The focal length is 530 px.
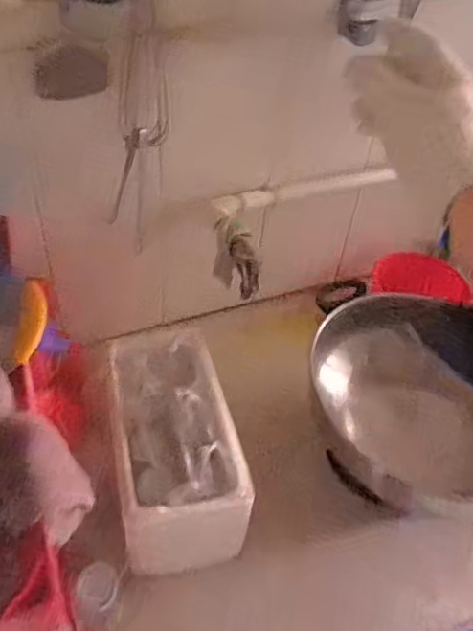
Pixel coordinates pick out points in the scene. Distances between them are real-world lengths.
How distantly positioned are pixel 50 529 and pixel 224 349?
2.099 ft

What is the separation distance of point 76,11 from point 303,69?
0.354m

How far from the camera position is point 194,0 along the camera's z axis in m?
0.645

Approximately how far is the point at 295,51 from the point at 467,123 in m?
0.497

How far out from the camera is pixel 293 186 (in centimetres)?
93.4

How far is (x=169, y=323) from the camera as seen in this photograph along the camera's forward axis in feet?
3.618

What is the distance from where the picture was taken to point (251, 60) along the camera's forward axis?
2.508 feet

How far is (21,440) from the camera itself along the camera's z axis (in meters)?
0.528

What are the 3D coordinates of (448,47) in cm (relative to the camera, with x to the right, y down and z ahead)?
(36.9, -46.5, 91.0)

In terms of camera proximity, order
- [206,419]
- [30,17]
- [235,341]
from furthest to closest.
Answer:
[235,341], [206,419], [30,17]

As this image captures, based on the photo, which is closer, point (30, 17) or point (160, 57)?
point (30, 17)

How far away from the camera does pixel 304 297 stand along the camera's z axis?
3.552 ft

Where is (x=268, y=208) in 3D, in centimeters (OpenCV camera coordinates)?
(5.5, -18.6, 92.0)

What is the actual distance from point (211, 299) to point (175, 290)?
74 millimetres

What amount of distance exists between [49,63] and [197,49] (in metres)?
0.215

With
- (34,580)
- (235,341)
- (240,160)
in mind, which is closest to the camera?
(34,580)

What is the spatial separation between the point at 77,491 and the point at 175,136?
21.97 inches

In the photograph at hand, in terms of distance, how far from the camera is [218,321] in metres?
1.110

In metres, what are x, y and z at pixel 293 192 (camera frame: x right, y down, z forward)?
(0.101, -0.218, 0.945)

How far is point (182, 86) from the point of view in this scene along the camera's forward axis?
2.480ft

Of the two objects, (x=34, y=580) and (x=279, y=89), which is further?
(x=279, y=89)

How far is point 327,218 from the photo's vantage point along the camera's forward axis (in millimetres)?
1084
